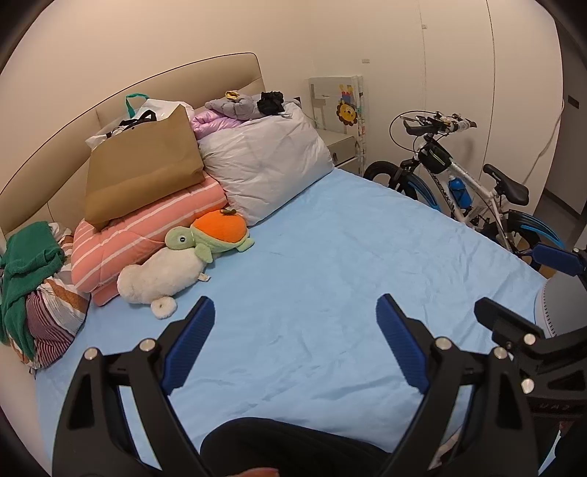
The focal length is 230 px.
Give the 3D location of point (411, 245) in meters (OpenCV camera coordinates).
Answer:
(0.331, 0.019, 0.583)

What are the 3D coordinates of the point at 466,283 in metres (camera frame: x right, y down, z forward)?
(0.443, 0.116, 0.448)

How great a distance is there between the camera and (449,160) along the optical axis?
2.481ft

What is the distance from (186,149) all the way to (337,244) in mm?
538

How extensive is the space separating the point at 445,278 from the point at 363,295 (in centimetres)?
22.8

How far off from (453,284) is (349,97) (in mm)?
1256

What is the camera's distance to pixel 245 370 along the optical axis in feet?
1.293

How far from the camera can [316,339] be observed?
0.433 m

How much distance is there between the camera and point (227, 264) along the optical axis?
0.625 m

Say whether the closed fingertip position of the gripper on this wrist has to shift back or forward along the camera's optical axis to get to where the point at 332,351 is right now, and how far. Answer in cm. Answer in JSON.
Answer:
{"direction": "forward", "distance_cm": 27.7}

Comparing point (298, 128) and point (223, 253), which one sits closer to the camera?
point (223, 253)

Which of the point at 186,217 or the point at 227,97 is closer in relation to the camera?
the point at 186,217

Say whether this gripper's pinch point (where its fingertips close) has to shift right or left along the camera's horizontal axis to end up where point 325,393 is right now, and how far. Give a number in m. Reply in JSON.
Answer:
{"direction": "right", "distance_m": 0.057}

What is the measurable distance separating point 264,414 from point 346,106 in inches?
61.63

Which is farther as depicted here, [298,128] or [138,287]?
[298,128]

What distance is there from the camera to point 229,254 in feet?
2.159

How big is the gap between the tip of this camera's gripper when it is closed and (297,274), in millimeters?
444

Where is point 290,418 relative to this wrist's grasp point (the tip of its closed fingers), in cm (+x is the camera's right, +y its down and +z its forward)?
(-0.7, 29.0, 18.1)

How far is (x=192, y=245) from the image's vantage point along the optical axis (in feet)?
1.965

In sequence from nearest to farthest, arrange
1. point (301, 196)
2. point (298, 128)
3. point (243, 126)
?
point (243, 126) → point (298, 128) → point (301, 196)

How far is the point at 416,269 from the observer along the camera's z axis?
20.40 inches

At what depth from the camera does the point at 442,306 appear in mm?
425

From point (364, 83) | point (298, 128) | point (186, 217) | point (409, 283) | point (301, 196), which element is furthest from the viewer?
point (364, 83)

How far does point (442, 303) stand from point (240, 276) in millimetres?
520

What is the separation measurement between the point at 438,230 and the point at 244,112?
2.483ft

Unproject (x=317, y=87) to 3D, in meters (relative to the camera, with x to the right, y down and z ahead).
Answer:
(0.159, -1.052, 1.313)

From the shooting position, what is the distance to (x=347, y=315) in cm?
46.5
